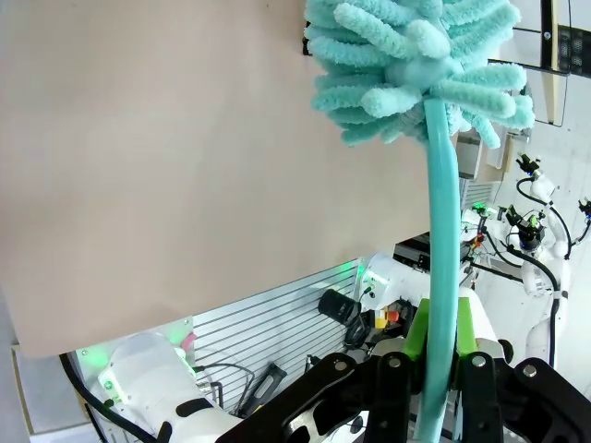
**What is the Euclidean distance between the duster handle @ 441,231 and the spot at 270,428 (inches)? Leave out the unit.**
3.0

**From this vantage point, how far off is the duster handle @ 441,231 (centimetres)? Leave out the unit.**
10.0

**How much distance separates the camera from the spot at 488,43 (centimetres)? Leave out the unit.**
10.4

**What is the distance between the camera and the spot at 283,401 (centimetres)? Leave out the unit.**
8.6

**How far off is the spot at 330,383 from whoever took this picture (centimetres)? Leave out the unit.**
9.2

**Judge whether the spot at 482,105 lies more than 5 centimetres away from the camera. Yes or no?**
yes

